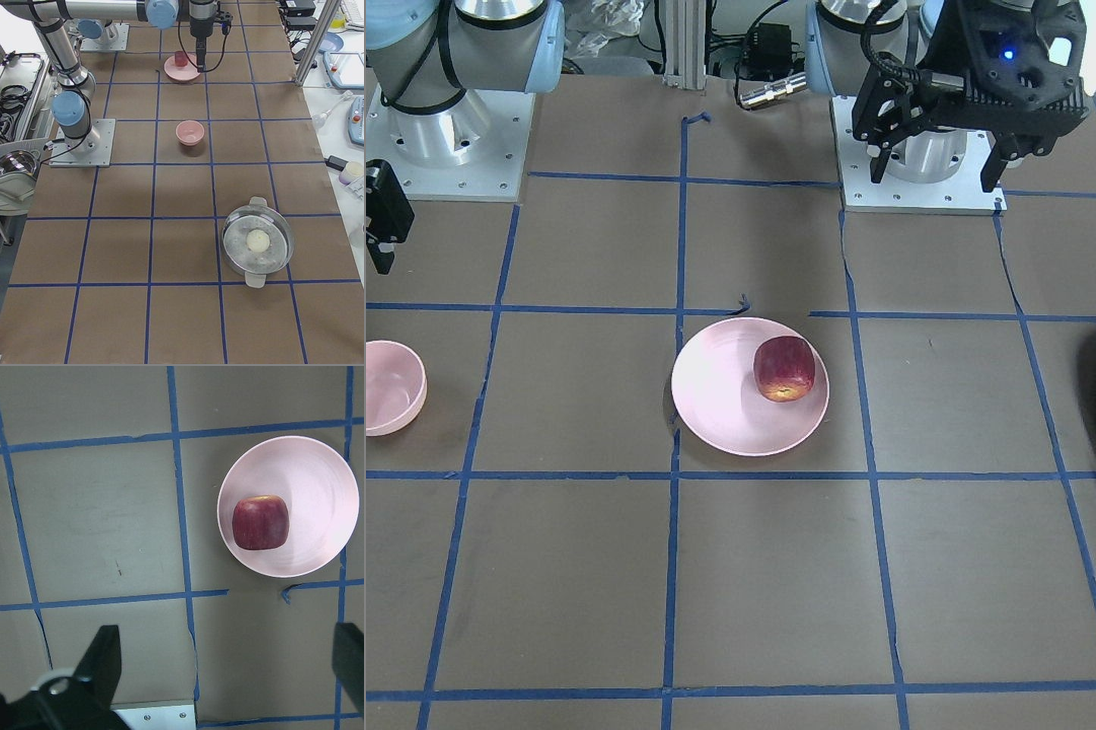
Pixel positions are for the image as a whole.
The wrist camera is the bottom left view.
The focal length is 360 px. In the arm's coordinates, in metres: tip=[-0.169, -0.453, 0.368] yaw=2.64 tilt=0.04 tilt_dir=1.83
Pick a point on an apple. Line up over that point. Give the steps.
Apple: pixel (260, 522)
Spot straight below the gripper: (206, 514)
Offset right in the image: about 0.065 m
Offset up in the image: about -0.001 m
Image right, in the arm's axes = (cos(yaw), sin(yaw)) = (cos(2.64), sin(2.64)) = (-0.877, 0.481)
Image up, in the arm's axes = (-sin(yaw), cos(yaw)) = (-0.481, -0.877)
Move = offset right * image right + offset up * image up = 0.065 * (-0.877, 0.481) + (-0.001) * (-0.481, -0.877) = (-0.057, 0.032) m
Target = tip + move = (-0.169, -0.453) + (-0.057, 0.032) = (-0.226, -0.421) m
Length of the move = sqrt((-0.057)^2 + 0.032^2) = 0.065 m
Lined up already (within 0.02 m)? 0.065 >= 0.02, so no
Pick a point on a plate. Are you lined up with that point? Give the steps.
Plate: pixel (319, 503)
Spot straight below the gripper: (206, 514)
Offset right in the image: about 0.160 m
Offset up in the image: about 0.014 m
Image right, in the arm's axes = (cos(yaw), sin(yaw)) = (cos(2.64), sin(2.64)) = (-0.877, 0.481)
Image up, in the arm's axes = (-sin(yaw), cos(yaw)) = (-0.481, -0.877)
Move = offset right * image right + offset up * image up = 0.160 * (-0.877, 0.481) + 0.014 * (-0.481, -0.877) = (-0.147, 0.065) m
Target = tip + move = (-0.169, -0.453) + (-0.147, 0.065) = (-0.316, -0.388) m
Length of the move = sqrt((-0.147)^2 + 0.065^2) = 0.161 m
Lined up (within 0.02 m)? 0.161 >= 0.02, so no
